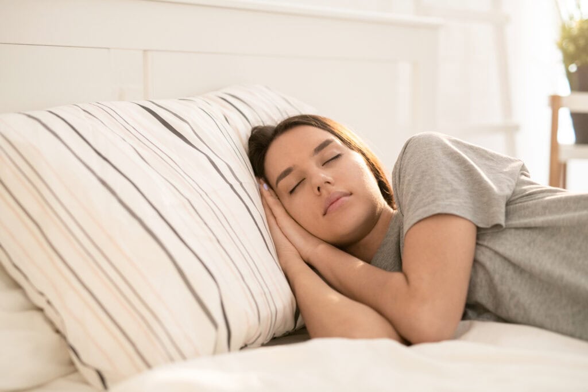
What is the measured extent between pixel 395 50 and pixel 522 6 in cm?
166

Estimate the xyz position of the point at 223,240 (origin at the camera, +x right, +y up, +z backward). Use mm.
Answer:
(-119, -74, -1010)

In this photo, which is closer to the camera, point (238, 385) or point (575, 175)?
point (238, 385)

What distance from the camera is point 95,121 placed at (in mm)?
1028

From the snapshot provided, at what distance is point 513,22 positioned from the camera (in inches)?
125

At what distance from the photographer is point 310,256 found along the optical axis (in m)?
1.23

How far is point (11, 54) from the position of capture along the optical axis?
48.0 inches

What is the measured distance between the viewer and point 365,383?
2.50ft

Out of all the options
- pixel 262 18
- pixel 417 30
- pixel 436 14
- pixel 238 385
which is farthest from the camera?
pixel 436 14

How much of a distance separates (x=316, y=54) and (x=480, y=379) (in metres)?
1.21

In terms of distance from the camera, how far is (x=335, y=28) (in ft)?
5.98

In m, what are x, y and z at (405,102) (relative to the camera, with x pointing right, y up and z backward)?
(0.45, 0.38, -2.42)

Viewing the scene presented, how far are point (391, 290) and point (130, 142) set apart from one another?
0.51 metres

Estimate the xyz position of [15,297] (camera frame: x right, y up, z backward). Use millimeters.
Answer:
(-432, -157, -937)

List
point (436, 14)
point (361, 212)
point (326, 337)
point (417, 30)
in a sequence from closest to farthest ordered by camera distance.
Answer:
1. point (326, 337)
2. point (361, 212)
3. point (417, 30)
4. point (436, 14)

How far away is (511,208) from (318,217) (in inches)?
14.6

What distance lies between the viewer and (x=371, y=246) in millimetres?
1297

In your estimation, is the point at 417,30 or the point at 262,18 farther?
the point at 417,30

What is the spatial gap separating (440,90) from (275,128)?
1.62 m

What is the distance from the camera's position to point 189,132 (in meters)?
1.14

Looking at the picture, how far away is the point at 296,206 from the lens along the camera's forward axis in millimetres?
1274

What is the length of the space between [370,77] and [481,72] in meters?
1.27

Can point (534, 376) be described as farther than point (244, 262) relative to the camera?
No
